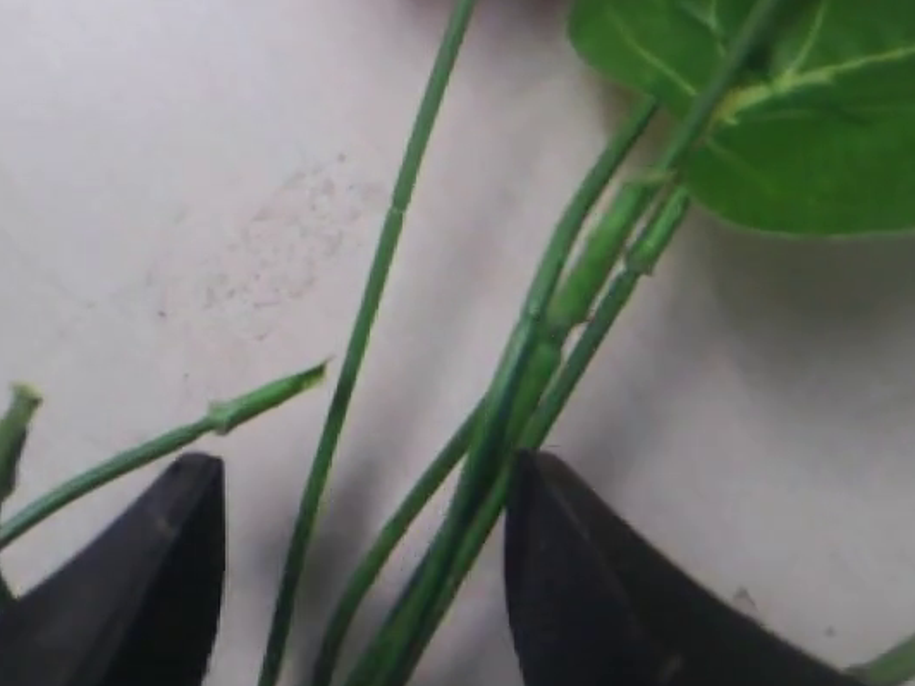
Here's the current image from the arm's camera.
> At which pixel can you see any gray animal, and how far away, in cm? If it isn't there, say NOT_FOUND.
NOT_FOUND
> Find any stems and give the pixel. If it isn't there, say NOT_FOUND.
(515, 408)
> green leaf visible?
Yes.
